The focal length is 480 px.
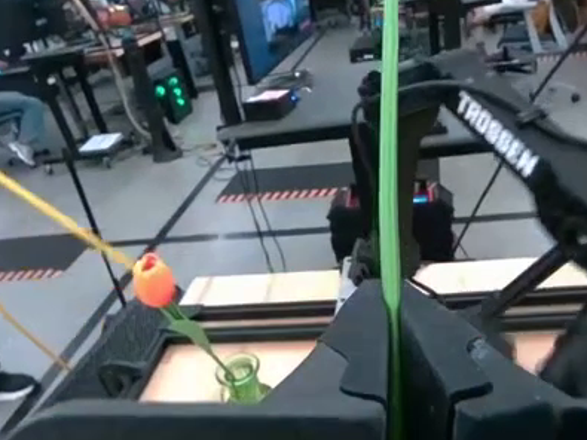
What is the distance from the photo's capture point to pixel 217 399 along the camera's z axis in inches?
26.98

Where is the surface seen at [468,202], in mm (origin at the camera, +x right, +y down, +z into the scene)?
(996, -97, 2649)

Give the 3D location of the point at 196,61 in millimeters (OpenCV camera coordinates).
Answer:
(-1068, -1774, 5555)

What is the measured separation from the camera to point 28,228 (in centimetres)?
353.2

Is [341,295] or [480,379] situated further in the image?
[341,295]

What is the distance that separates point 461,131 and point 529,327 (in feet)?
2.095

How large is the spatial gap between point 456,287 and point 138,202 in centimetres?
309.7

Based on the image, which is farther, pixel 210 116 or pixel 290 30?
pixel 210 116

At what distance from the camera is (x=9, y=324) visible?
2.606m

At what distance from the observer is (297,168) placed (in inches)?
139.04

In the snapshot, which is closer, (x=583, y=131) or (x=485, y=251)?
(x=485, y=251)

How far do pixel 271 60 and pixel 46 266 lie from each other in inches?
92.69

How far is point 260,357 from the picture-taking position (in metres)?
0.742

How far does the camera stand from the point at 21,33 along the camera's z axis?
3.966 m

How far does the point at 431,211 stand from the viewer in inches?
73.40

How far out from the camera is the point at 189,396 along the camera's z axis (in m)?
0.703

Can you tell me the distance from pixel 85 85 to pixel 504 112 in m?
4.450
